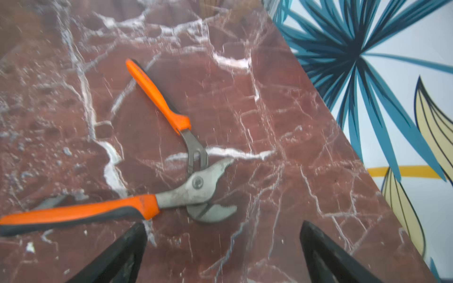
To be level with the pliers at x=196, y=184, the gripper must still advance 58 millimeters.
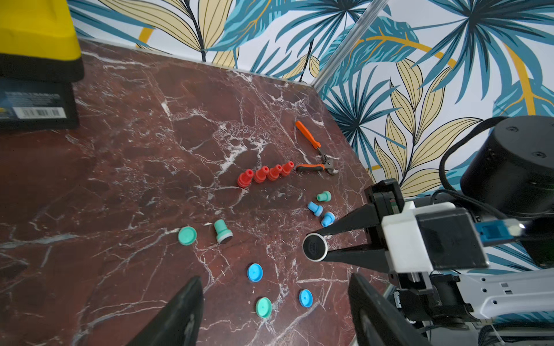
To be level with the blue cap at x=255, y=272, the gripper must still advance 166 millimeters.
